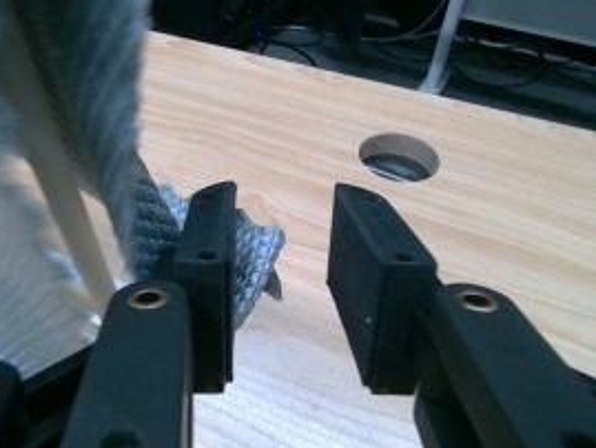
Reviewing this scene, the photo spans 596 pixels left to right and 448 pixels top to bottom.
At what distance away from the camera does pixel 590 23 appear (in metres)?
1.302

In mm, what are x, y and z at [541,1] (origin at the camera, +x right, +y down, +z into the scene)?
(633, -584, 1311)

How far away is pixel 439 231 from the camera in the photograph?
267mm

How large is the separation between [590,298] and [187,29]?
1563 mm

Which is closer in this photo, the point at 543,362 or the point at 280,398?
the point at 543,362

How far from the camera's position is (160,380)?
5.5cm

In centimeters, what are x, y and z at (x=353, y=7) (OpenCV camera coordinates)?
(16.2, -64.2, 143.1)

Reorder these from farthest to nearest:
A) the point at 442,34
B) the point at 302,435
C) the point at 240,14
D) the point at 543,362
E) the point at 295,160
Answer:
the point at 240,14 → the point at 442,34 → the point at 295,160 → the point at 302,435 → the point at 543,362

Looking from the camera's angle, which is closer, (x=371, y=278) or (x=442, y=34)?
(x=371, y=278)

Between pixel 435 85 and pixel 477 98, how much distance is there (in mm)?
149

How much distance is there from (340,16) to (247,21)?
0.323 meters

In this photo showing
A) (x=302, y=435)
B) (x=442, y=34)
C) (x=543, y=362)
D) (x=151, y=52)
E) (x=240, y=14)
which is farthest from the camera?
(x=240, y=14)

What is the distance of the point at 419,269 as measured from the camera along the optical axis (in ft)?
0.254

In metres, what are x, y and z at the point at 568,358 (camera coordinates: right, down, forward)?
(0.114, 0.057, 0.220)

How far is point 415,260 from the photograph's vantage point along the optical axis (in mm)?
78

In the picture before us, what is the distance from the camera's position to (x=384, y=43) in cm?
179.3

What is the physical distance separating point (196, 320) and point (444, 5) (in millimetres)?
1832

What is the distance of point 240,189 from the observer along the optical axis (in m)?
0.281

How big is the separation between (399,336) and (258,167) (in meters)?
0.226

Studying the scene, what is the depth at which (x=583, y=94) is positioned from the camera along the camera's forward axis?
160.4 cm

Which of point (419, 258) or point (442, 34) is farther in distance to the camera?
point (442, 34)

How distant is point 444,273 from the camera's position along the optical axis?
0.812 ft

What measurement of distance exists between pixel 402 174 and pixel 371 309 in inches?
9.02
